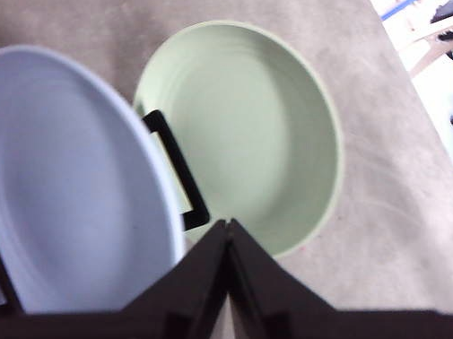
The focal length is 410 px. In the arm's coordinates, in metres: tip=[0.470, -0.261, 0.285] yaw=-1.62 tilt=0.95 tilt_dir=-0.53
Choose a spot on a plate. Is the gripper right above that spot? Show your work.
Plate: pixel (244, 104)
Spot straight below the gripper: (69, 302)
Gap right in the image ≈ 0.101 m
Gap up in the image ≈ 0.154 m
Image right, in the arm's axes = (cos(yaw), sin(yaw)) = (cos(-1.62), sin(-1.62)) = (-0.049, -0.999)
Image up, in the arm's axes = (-sin(yaw), cos(yaw)) = (0.999, -0.049)
Move = gap right × image right + gap up × image up = 0.101 × (-0.049, -0.999) + 0.154 × (0.999, -0.049) = (0.149, -0.108) m
Target = tip + move = (0.470, -0.261) + (0.149, -0.108) = (0.619, -0.369) m
Length of the move = √(0.149² + (-0.108)²) = 0.184 m
Lined up (within 0.02 m)? 0.184 ≥ 0.02, so no
